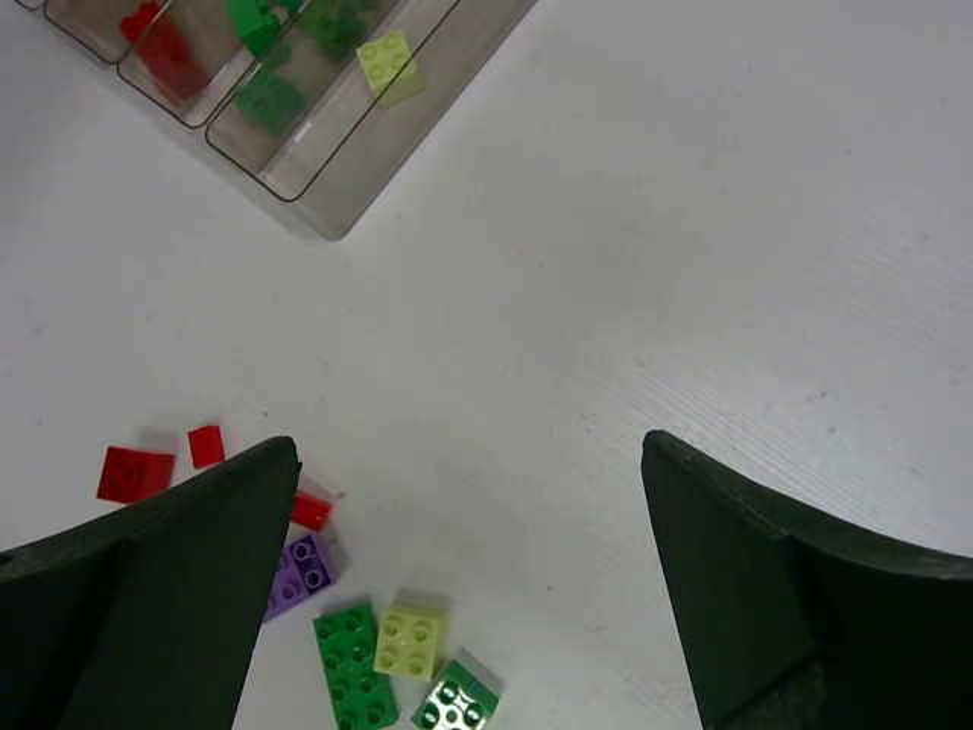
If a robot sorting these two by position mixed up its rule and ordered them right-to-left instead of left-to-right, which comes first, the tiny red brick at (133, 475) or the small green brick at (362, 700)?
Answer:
the small green brick
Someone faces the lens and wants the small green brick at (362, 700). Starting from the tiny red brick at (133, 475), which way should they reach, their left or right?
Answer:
left
